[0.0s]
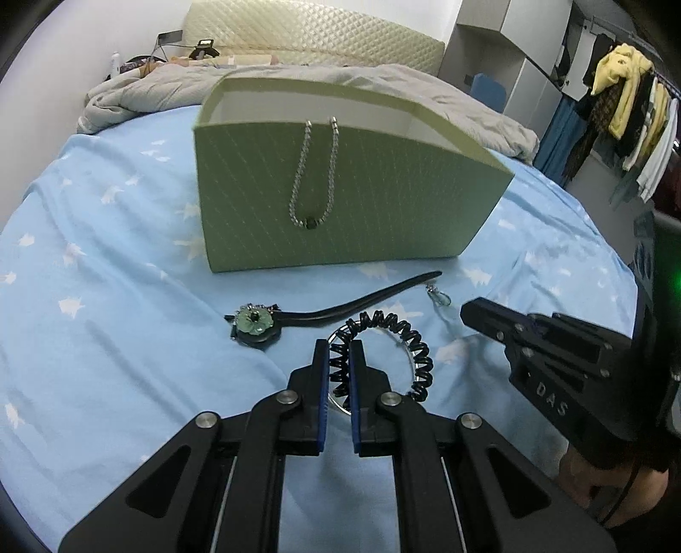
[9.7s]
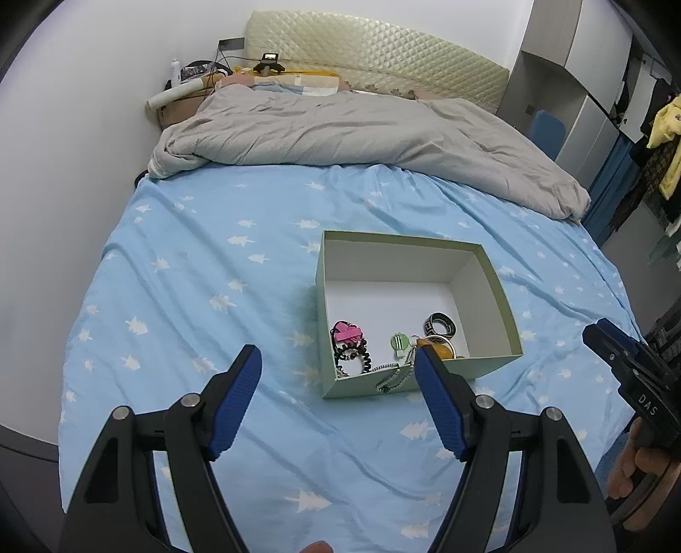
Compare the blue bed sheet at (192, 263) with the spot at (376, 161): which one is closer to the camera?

blue bed sheet at (192, 263)

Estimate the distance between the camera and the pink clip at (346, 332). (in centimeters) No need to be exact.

34

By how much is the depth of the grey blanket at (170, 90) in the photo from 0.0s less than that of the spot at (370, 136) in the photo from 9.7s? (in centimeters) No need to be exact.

21

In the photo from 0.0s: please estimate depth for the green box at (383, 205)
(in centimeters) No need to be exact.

17

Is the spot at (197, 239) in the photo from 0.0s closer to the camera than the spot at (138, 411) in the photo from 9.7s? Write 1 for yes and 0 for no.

1

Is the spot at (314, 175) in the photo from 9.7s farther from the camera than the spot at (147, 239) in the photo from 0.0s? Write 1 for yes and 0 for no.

1

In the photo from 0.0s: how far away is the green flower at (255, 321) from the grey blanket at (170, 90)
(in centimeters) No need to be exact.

61

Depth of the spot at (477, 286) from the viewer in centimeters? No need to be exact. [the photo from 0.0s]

23

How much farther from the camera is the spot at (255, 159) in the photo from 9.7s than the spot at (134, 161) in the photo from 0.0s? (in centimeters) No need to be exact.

31

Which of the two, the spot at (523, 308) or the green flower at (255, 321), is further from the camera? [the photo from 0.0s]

spot at (523, 308)

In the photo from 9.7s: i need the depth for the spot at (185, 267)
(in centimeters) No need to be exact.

37

